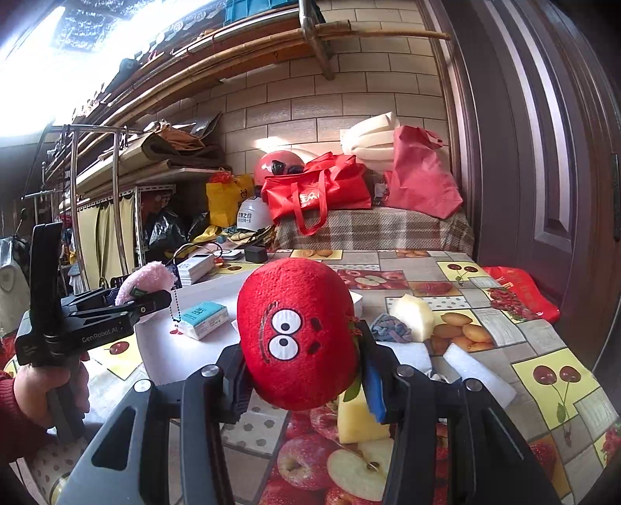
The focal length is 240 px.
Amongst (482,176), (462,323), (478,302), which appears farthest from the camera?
(482,176)

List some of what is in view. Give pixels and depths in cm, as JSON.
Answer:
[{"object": "pale foam chunk", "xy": [413, 317], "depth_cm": 27.5}, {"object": "tissue pack", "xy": [204, 319], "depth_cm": 31.6}, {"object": "red plush toy", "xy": [297, 334], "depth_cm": 7.9}, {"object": "yellow sponge", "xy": [359, 422], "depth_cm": 14.6}]

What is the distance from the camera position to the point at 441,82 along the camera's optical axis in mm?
733

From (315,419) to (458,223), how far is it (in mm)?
761

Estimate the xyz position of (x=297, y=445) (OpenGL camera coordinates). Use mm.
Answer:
(-9, -154, -160)

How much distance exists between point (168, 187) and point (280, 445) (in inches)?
55.62

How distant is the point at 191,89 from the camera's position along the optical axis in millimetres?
1072

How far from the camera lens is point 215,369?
0.08 metres

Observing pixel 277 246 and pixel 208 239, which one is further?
pixel 208 239

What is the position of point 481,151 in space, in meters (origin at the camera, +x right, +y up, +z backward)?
(0.610, 0.391, -0.606)

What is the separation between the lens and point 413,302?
28.6 centimetres

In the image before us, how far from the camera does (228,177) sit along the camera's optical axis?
1022mm

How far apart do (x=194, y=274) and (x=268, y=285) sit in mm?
539

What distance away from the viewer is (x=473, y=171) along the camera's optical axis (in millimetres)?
689

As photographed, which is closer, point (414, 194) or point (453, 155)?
point (414, 194)

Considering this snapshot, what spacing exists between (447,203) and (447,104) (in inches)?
20.88

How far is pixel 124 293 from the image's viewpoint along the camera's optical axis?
180 millimetres

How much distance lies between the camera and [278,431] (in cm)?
17.6
